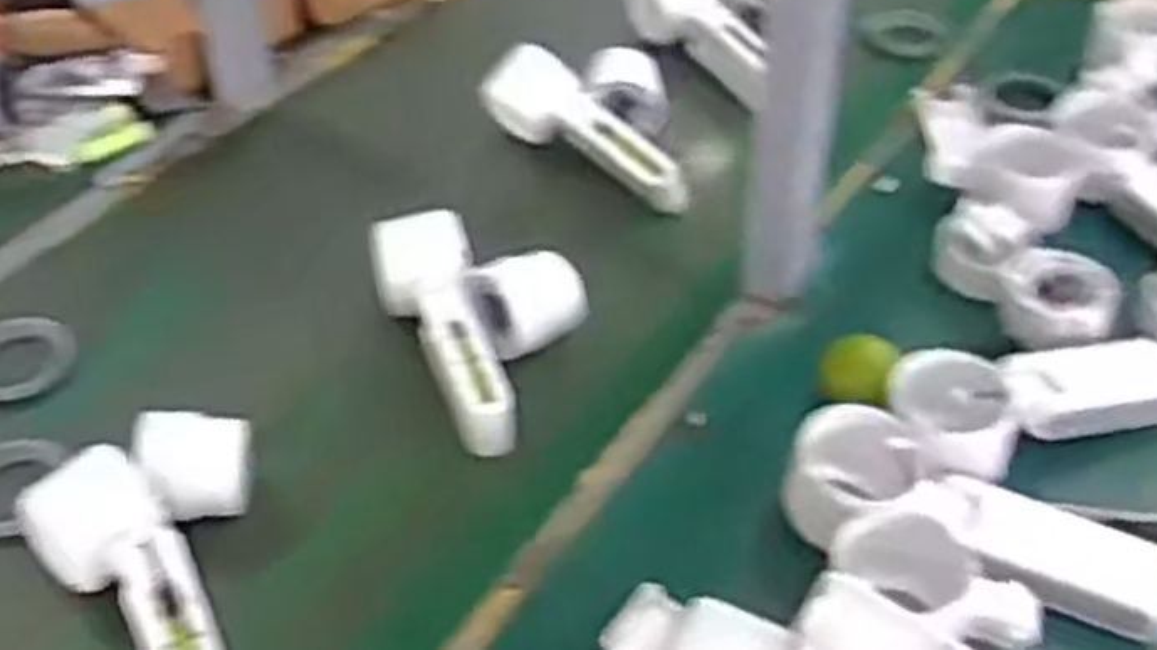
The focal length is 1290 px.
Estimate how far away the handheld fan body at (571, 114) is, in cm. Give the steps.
Opposite edges: (501, 58), (678, 214)
Physical span: about 16.3 cm
Apparent span = sqrt((678 - 501)^2 + (214 - 58)^2) = 236 px
Depth = focal length * physical span / apparent span = 1290 * 16.3 / 236 = 89.1 cm
